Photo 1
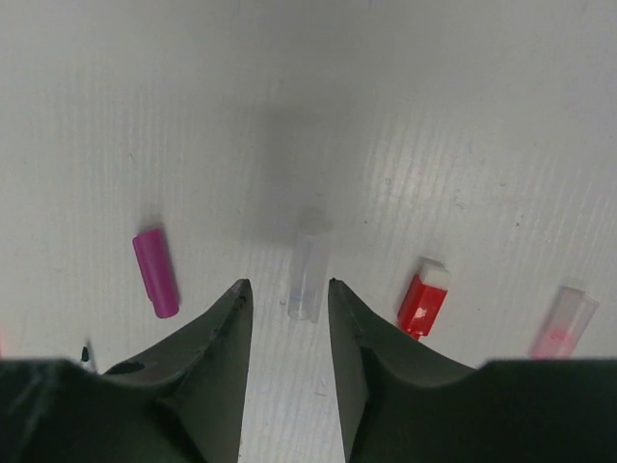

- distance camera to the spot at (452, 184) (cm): 17.8
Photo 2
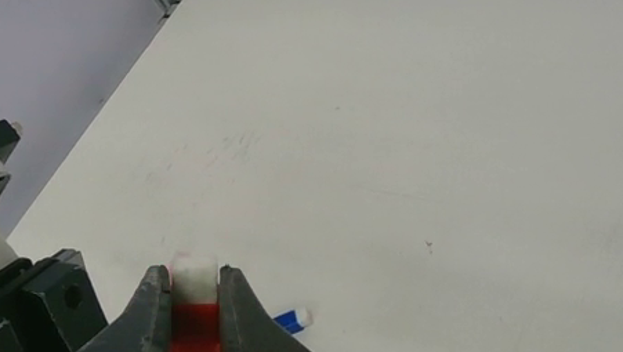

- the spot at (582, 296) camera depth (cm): 38.0
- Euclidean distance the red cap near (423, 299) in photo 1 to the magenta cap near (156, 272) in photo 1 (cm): 11.9
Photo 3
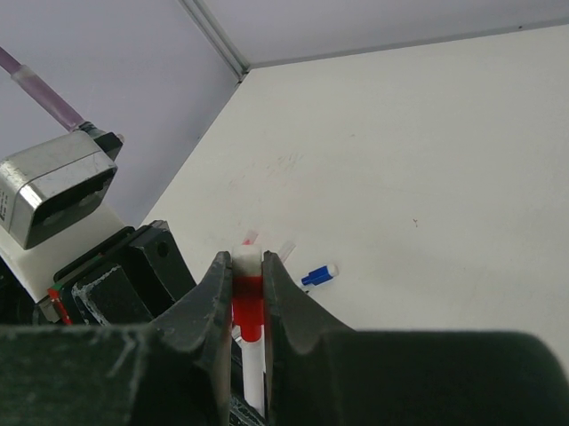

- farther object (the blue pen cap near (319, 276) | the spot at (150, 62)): spot at (150, 62)
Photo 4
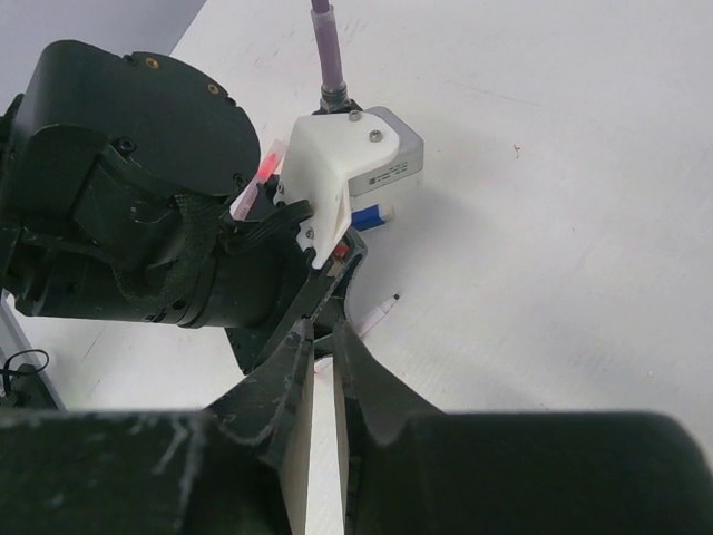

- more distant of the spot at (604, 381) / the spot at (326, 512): spot at (326, 512)
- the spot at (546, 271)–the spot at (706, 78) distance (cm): 15.1
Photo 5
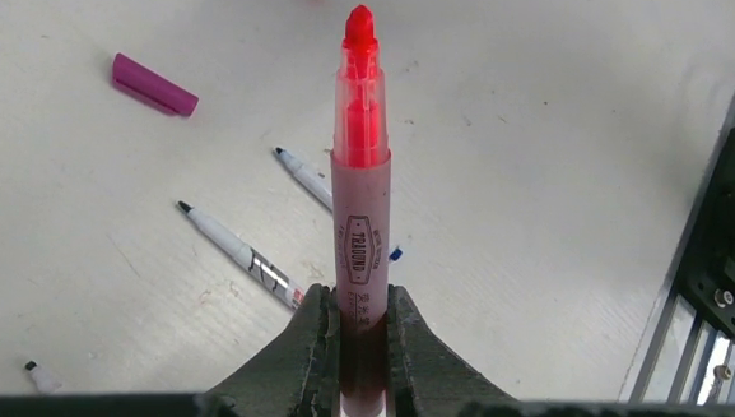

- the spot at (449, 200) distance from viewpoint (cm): 33.3
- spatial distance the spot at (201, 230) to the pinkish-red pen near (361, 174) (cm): 18.3
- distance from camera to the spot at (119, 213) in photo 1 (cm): 18.5
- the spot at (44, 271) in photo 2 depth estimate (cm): 19.4
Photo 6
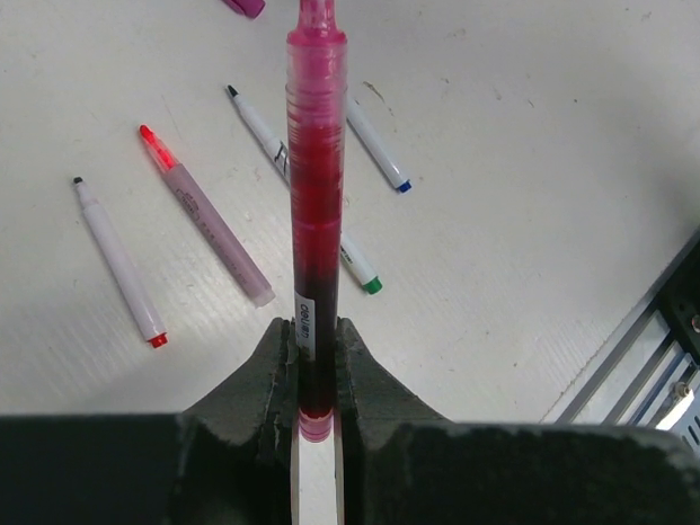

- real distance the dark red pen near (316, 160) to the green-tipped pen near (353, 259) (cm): 18.9
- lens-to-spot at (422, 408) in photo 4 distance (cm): 8.2
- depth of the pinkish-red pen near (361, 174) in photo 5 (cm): 9.7
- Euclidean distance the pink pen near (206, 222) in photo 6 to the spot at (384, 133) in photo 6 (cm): 12.4
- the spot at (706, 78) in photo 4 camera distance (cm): 30.4
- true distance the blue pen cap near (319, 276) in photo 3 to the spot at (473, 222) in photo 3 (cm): 16.1
